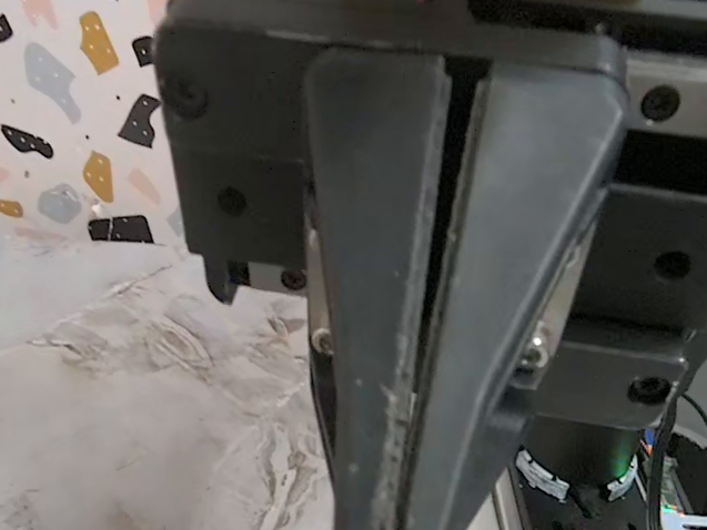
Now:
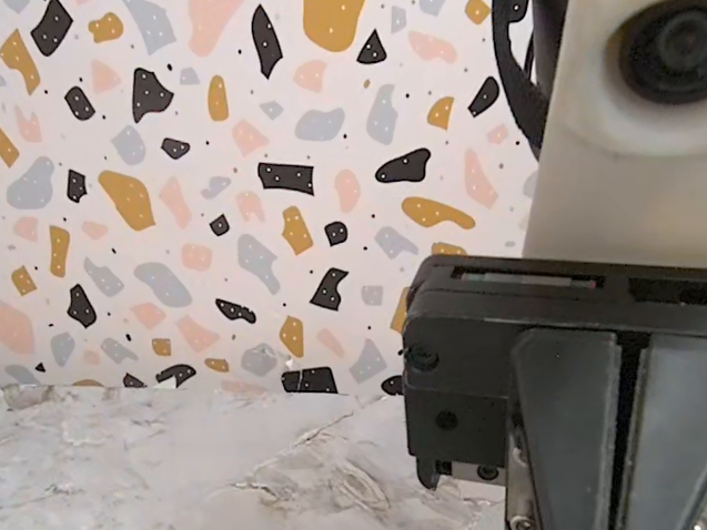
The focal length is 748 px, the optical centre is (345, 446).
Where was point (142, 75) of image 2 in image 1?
out of view
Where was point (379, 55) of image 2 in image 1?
out of view
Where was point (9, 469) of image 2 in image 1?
out of view
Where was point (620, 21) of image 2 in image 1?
moved
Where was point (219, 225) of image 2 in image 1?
out of view
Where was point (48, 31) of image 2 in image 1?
out of view
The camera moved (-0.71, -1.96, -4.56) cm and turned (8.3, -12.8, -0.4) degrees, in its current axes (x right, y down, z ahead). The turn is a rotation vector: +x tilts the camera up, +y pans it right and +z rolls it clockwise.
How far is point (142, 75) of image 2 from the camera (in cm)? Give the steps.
Match in image 1: out of view, so can't triangulate
Depth by eye ≈ 65.7 cm
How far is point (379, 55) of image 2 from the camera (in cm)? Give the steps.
Match in image 1: out of view, so can't triangulate
Depth by eye ≈ 62.2 cm
